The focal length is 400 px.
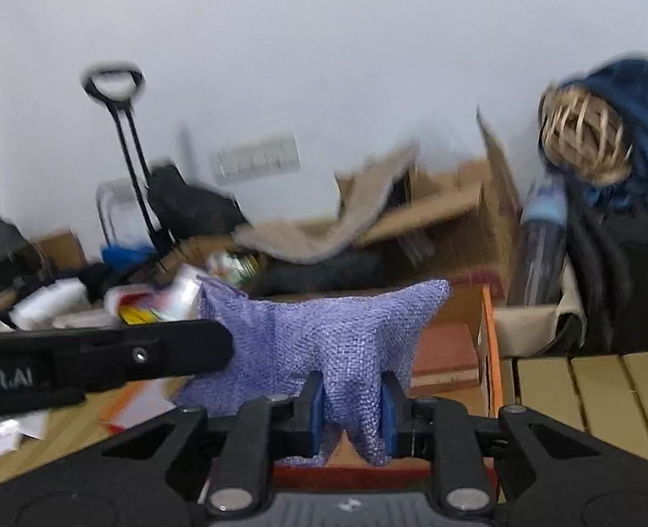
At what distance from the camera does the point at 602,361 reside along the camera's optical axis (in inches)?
12.87

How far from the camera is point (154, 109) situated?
3.457ft

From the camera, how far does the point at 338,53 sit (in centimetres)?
84.9

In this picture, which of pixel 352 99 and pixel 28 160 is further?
pixel 28 160

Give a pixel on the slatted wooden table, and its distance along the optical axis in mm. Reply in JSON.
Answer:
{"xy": [600, 393], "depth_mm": 292}

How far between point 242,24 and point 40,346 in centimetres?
99.3

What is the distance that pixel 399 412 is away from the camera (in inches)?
3.94

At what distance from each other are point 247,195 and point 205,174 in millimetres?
146

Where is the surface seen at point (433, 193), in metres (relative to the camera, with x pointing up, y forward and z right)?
(0.143, 0.784, 0.218)

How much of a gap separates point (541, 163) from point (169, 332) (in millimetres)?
874

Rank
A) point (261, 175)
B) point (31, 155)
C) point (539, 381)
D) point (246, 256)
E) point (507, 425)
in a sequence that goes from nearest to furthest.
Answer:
point (507, 425)
point (539, 381)
point (246, 256)
point (261, 175)
point (31, 155)

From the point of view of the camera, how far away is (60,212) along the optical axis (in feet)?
4.367

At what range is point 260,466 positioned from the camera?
0.066m

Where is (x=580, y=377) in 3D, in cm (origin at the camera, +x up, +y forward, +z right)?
(-10.7, 32.0, 24.5)

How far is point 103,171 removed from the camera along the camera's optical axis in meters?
1.191

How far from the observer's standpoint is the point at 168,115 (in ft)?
3.433

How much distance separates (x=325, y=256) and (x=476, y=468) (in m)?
0.456

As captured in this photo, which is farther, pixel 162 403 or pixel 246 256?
pixel 246 256
